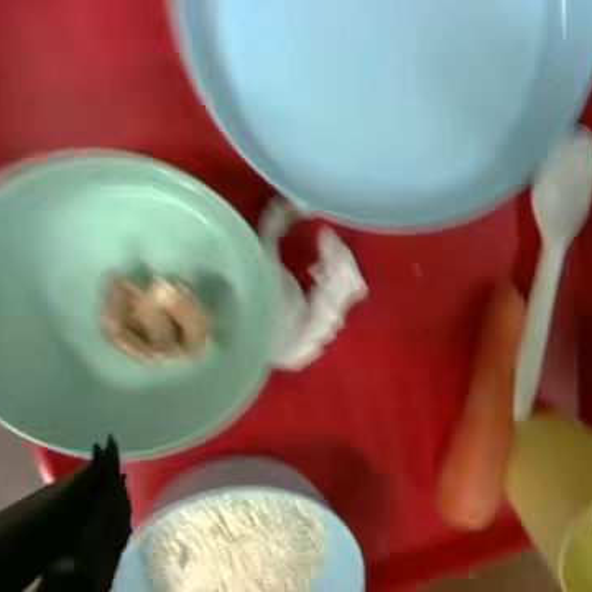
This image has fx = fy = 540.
If this photo were rotated 360 degrees, which side would the bowl at 84,216 be on, right or left?
(A) right
(B) left
(B) left
If air were blown at the orange carrot from the photo's middle outward, which way would the orange carrot be pushed, left or right?
(A) right
(B) left
(A) right
